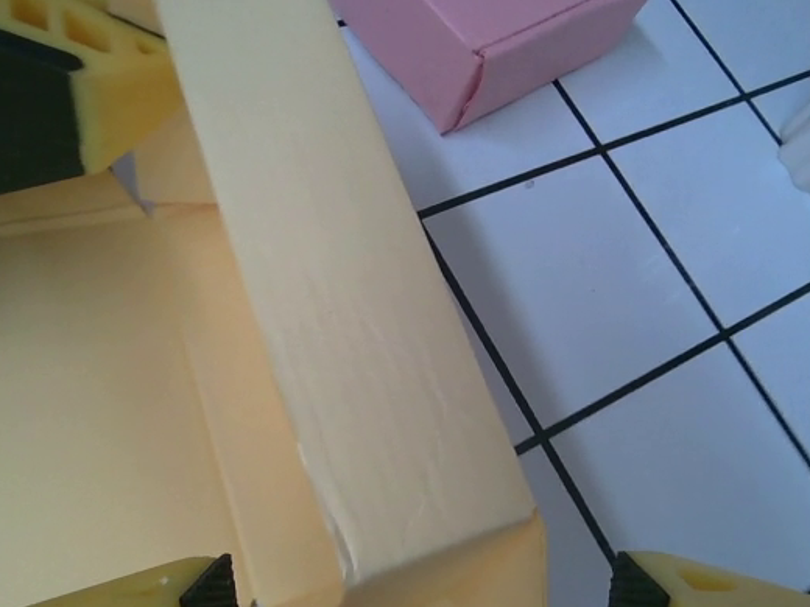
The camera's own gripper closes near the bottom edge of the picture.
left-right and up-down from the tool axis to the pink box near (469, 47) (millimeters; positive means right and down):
[+20, -75]
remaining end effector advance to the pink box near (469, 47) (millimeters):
187
